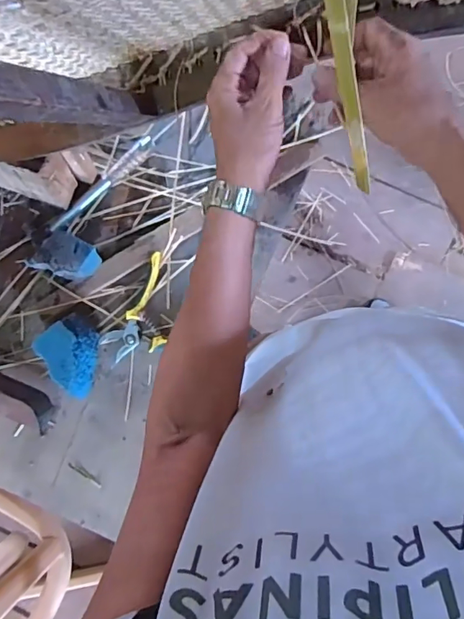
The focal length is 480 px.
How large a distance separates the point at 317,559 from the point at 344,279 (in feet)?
3.891

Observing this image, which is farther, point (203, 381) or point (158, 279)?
point (158, 279)

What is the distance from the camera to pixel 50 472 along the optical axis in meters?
0.760

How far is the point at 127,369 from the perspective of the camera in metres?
0.739

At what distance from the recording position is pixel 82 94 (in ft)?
1.182

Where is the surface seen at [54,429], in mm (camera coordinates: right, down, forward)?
(-282, 190, 748)

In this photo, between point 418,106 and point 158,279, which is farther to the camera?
point 158,279

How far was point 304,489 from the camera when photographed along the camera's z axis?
30.8 cm

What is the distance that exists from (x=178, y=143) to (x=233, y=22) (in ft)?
0.879

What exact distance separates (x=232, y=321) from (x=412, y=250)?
3.496 feet

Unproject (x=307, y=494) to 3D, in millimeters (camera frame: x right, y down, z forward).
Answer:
(49, 120, 302)

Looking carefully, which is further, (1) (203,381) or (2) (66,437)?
(2) (66,437)

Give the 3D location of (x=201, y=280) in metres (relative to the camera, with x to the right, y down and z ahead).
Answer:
(-0.028, -0.026, 0.438)

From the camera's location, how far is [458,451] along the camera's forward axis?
0.253m

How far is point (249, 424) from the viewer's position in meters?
0.404

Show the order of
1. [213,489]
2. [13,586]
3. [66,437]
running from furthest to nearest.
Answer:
[13,586]
[66,437]
[213,489]

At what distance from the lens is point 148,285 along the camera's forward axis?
2.320ft

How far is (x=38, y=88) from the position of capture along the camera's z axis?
0.305 m

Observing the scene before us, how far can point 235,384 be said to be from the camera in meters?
0.445

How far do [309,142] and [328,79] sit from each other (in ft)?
0.800

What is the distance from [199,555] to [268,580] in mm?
49

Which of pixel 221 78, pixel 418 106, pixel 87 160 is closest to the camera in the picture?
pixel 418 106

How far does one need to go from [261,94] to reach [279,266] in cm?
98.8
